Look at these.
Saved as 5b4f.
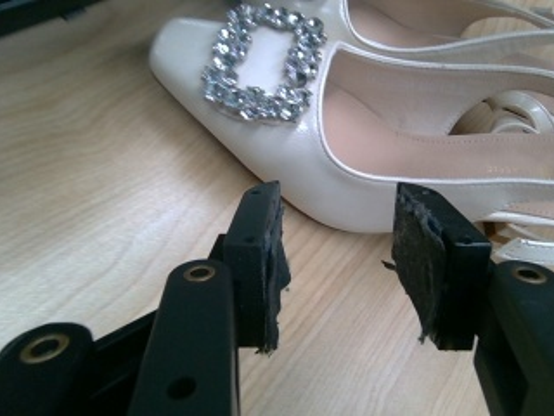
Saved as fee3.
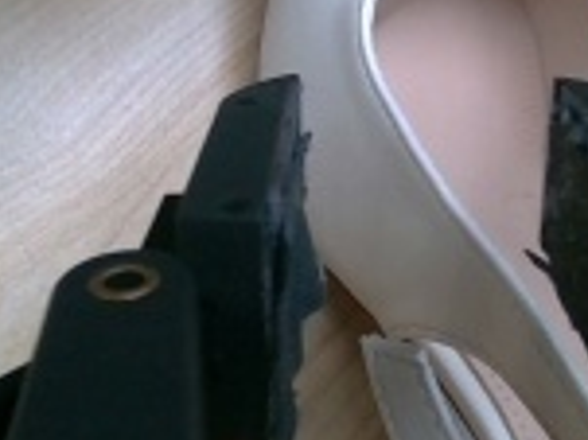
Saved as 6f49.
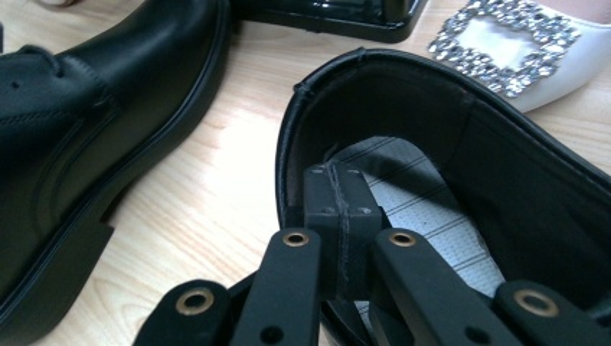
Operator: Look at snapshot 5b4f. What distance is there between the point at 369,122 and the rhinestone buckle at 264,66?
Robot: Approximately 70 millimeters
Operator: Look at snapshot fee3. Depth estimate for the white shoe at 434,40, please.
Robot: Approximately 194 millimeters
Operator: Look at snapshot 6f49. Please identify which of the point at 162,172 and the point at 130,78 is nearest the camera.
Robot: The point at 130,78
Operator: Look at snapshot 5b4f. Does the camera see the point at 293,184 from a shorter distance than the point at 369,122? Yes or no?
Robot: Yes
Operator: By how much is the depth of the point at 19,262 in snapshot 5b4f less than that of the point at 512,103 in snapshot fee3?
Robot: 68 millimeters
